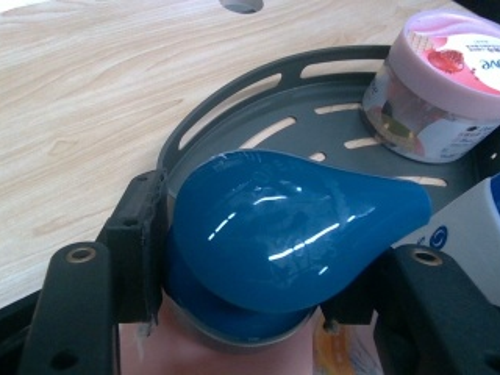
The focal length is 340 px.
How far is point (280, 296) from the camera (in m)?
0.069
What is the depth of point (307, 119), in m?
0.279
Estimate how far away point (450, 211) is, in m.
0.085
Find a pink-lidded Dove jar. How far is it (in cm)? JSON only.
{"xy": [453, 86], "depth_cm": 20.9}
